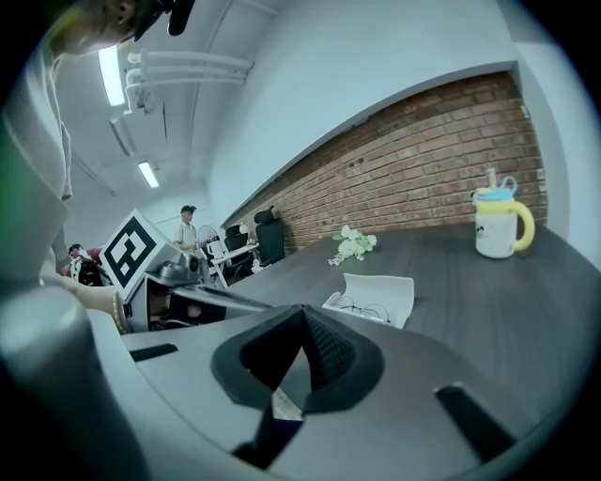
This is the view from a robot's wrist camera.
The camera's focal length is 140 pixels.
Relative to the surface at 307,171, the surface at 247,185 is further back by 1.9 ft.
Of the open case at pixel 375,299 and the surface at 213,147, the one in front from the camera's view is the open case at pixel 375,299.
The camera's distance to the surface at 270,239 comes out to 5.1 ft.
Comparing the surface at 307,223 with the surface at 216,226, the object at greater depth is the surface at 216,226.
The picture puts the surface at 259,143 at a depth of 4.1 ft.
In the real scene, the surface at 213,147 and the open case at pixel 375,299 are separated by 11.1 ft, point to point.
